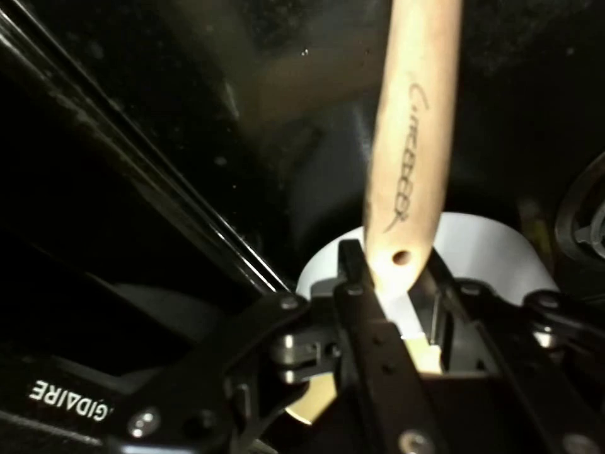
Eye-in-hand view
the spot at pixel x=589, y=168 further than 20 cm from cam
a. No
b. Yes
b.
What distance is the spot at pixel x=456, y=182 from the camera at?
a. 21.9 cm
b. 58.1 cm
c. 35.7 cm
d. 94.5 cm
c.
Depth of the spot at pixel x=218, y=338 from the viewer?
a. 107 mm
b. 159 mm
a.
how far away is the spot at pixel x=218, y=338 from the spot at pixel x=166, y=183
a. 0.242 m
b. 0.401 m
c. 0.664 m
a.
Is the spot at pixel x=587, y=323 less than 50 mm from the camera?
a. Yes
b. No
b.
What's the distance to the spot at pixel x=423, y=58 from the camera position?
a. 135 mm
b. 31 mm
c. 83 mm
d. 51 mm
a.
